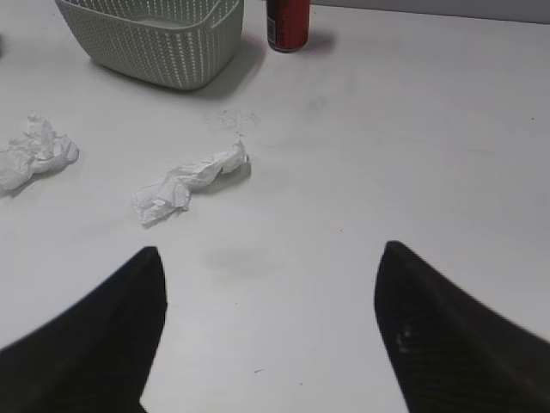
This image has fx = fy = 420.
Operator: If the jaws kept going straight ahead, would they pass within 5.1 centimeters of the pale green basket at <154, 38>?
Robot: no
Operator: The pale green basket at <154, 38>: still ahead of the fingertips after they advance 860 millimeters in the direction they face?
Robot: no
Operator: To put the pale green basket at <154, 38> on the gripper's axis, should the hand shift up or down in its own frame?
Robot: up
